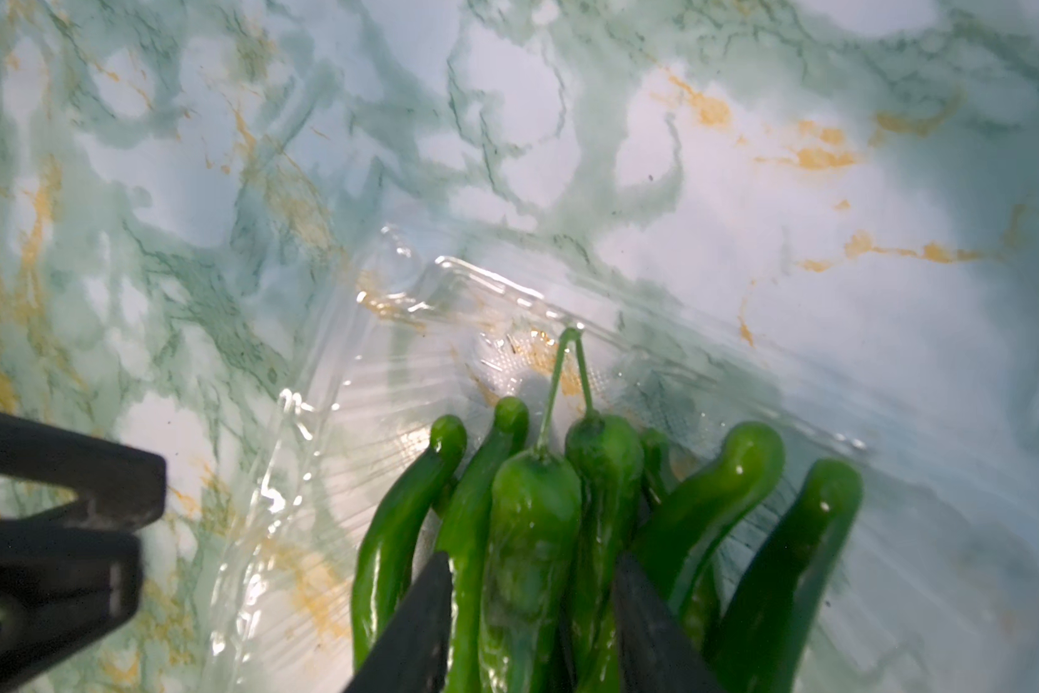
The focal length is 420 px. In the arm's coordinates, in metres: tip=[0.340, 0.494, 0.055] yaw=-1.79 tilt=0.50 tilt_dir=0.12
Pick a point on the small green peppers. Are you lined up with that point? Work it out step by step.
Small green peppers: at (530, 527)
Going straight down, the gripper lands at: (518, 577)
Gap right in the image ≈ 0.002 m
Gap up in the image ≈ 0.012 m
Image right, in the arm's axes = (cos(yaw), sin(yaw)) = (cos(-1.79), sin(-1.79)) = (-0.217, -0.976)
Image up, in the arm's axes = (-sin(yaw), cos(yaw)) = (0.976, -0.217)
Move = gap right × image right + gap up × image up = 0.002 × (-0.217, -0.976) + 0.012 × (0.976, -0.217) = (0.011, -0.005) m
New position = tip + move = (0.340, 0.494) + (0.011, -0.005) = (0.351, 0.489) m
Distance to move = √(0.011² + (-0.005)²) = 0.012 m
Lined up (within 0.02 m)? 0.012 < 0.02, so yes
